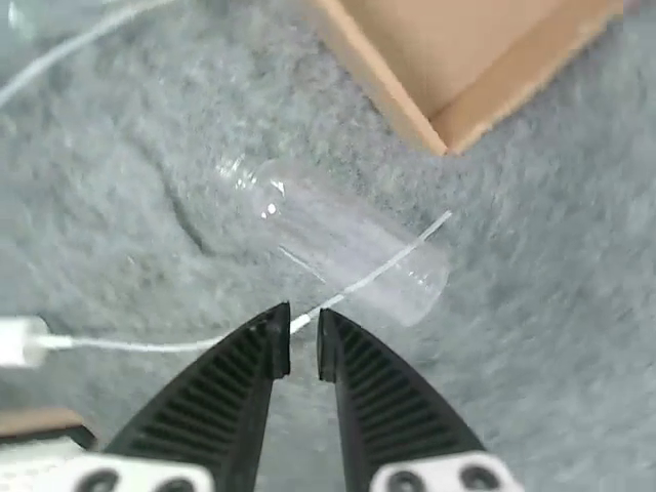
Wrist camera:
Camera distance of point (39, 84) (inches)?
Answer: ~8.1 in
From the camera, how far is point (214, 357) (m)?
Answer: ~0.107 m
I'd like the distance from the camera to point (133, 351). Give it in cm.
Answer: ~24.1 cm
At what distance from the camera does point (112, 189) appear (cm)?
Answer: ~22.1 cm
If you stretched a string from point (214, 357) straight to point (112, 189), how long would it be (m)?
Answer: ~0.148 m
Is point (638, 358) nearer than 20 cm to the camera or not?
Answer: nope
